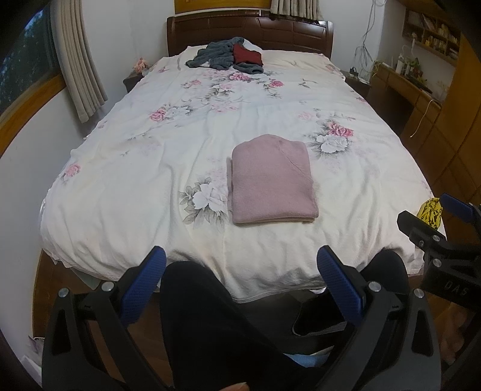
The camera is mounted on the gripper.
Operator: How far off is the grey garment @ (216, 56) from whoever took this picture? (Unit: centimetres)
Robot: 114.0 centimetres
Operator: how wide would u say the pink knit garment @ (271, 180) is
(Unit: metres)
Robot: 0.231 metres
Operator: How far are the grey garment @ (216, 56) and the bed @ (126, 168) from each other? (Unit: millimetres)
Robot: 1206 millimetres
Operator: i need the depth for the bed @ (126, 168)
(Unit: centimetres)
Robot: 53.4 centimetres
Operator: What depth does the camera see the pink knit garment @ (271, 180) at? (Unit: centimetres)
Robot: 47.6 centimetres
